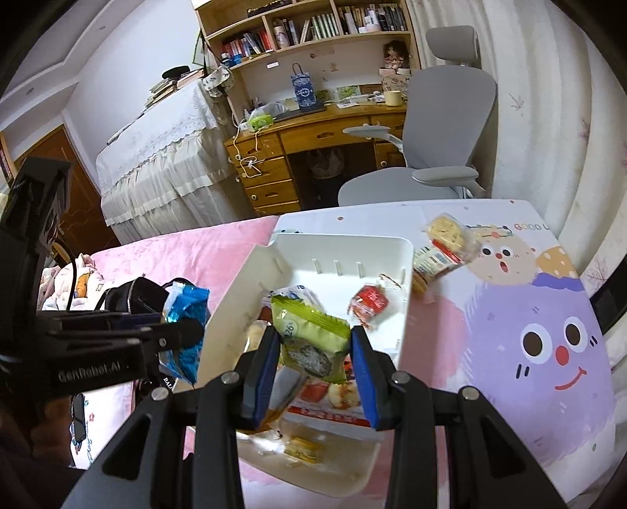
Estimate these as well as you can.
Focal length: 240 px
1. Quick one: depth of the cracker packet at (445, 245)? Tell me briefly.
The z-distance from the camera to the cracker packet at (445, 245) is 37.5cm.
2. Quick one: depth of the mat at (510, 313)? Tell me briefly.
The z-distance from the camera to the mat at (510, 313) is 27.2cm.
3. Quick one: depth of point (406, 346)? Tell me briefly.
The z-distance from the camera to point (406, 346) is 29.7cm.
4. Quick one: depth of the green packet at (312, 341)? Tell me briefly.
The z-distance from the camera to the green packet at (312, 341) is 11.1cm.
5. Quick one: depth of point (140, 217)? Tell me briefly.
The z-distance from the camera to point (140, 217) is 154.7cm.
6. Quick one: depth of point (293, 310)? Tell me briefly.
The z-distance from the camera to point (293, 310) is 11.7cm.
